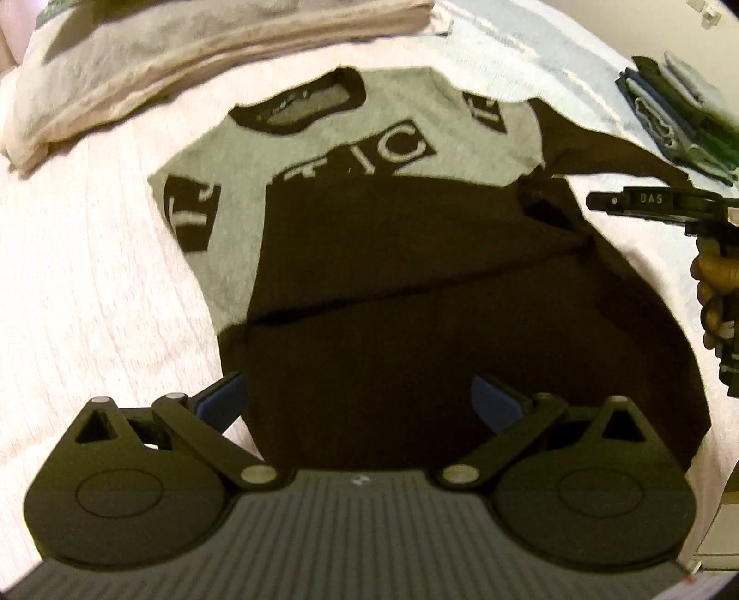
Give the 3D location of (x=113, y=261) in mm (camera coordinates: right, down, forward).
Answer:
(-230, -39, 242)

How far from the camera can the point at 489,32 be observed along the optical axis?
19.84 inches

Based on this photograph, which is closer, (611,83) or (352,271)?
(352,271)

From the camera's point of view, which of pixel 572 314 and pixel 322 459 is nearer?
pixel 322 459

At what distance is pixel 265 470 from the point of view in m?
0.06

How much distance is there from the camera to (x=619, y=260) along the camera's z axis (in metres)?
0.28

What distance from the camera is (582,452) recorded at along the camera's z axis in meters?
0.06

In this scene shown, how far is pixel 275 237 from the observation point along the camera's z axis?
263mm

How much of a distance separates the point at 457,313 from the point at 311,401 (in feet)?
0.41

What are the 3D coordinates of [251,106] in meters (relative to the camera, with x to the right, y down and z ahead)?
(-0.132, -0.224, 0.321)

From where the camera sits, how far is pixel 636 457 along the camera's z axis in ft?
0.18

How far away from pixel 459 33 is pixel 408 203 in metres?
0.49

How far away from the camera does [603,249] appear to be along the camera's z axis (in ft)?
0.94

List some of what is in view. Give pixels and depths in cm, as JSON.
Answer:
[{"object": "shirt", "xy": [370, 259], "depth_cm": 26.0}, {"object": "pale bedspread", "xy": [93, 300], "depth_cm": 22.6}]

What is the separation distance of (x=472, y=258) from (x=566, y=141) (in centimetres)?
26.8

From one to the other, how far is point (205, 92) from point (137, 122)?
99 millimetres

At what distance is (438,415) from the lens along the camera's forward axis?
21.9 centimetres

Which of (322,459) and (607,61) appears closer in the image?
(322,459)
